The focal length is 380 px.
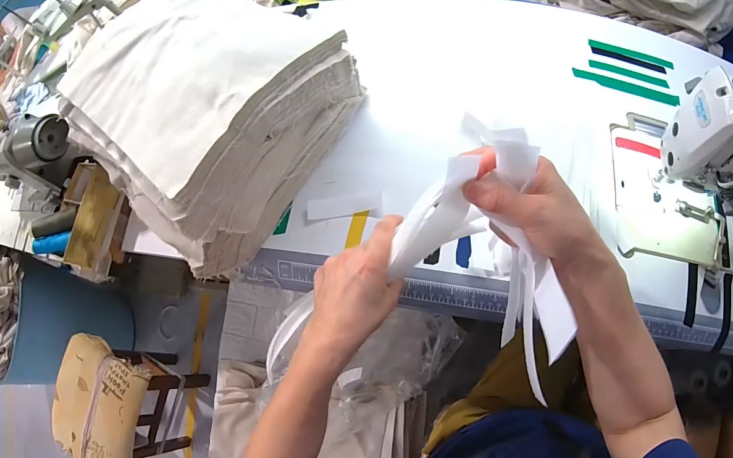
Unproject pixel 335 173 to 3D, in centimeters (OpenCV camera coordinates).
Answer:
(-4.1, -7.3, 49.4)

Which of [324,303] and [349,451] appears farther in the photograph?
[349,451]

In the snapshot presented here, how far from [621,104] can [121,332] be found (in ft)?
5.660

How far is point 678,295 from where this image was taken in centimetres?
34.9

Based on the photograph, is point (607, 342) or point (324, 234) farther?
point (324, 234)

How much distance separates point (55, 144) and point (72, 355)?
0.626 metres

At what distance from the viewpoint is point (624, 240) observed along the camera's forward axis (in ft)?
1.261

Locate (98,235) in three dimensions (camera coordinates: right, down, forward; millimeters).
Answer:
(-474, -9, 553)

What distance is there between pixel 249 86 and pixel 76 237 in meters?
0.436

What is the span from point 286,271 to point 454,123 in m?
0.287

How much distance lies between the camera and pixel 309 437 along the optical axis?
33.7 centimetres

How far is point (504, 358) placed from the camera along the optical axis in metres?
0.573

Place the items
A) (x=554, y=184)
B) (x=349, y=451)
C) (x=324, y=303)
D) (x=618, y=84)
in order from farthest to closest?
1. (x=349, y=451)
2. (x=618, y=84)
3. (x=324, y=303)
4. (x=554, y=184)

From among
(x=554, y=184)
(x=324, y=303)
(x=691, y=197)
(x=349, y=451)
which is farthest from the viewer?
(x=349, y=451)

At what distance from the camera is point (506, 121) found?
0.444 meters

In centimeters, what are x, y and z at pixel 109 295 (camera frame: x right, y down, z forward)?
(-109.5, 24.0, 133.4)

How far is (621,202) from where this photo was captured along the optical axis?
40.2cm

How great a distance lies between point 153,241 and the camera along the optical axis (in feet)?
1.814

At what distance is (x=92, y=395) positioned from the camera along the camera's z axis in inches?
28.50

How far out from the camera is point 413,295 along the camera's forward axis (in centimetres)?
44.0

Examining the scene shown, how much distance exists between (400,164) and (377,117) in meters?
0.082

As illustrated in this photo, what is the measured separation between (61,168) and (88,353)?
1.709 feet

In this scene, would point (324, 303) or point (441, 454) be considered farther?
point (441, 454)
